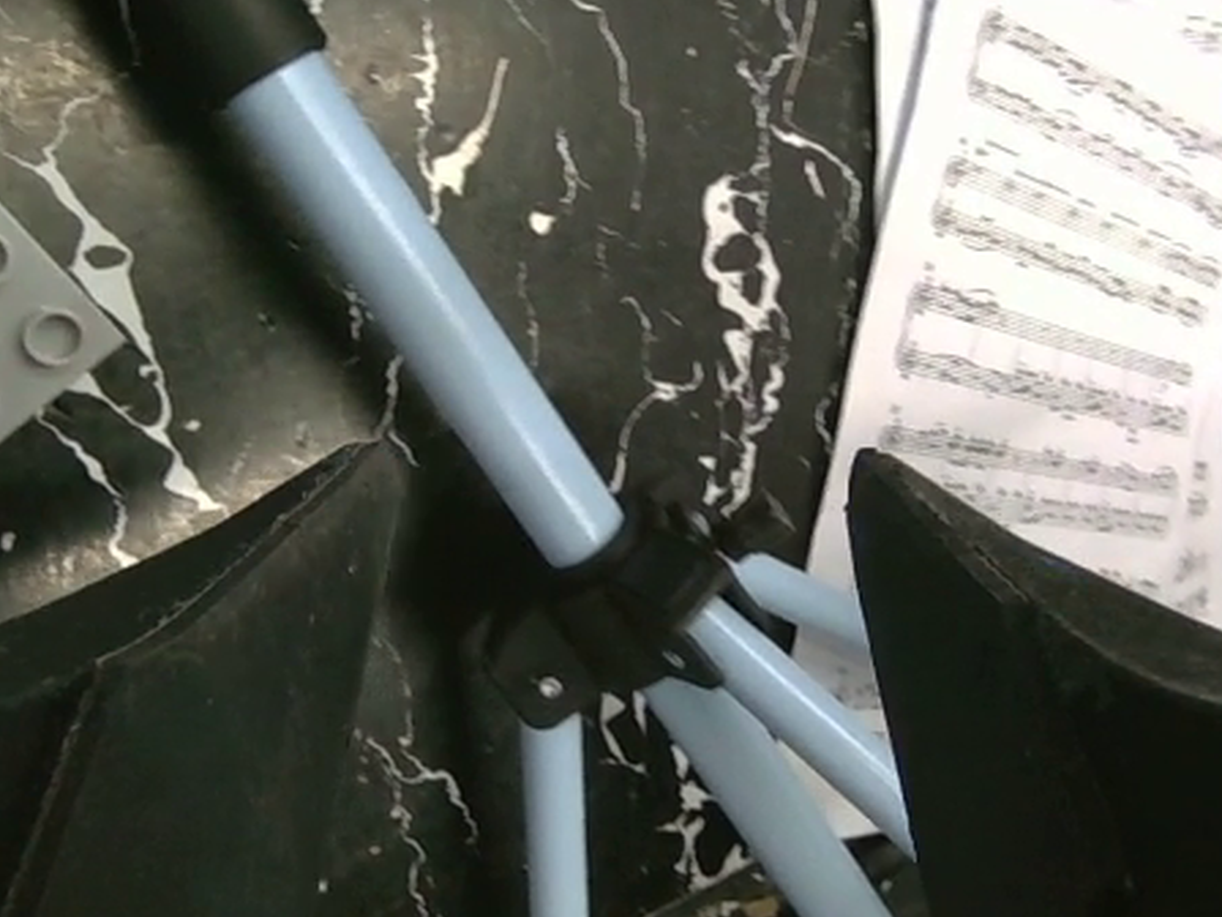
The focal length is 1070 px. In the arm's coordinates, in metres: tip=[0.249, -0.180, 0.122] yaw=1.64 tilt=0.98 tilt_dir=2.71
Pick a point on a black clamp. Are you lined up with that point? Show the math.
Black clamp: at (601, 626)
Spot straight below the gripper: (342, 404)
Error right in the image ≈ 0.032 m
Error up in the image ≈ -0.041 m
Image right, in the arm's axes = (cos(yaw), sin(yaw)) = (cos(1.64), sin(1.64)) = (-0.069, 0.998)
Image up, in the arm's axes = (-sin(yaw), cos(yaw)) = (-0.998, -0.069)
Move = error right × image right + error up × image up = 0.032 × (-0.069, 0.998) + (-0.041) × (-0.998, -0.069) = (0.039, 0.035) m
Goal = tip + move = (0.249, -0.180) + (0.039, 0.035) = (0.288, -0.145) m
Distance to move = √(0.039² + 0.035²) = 0.052 m
Lined up (within 0.02 m)? 0.052 ≥ 0.02, so no
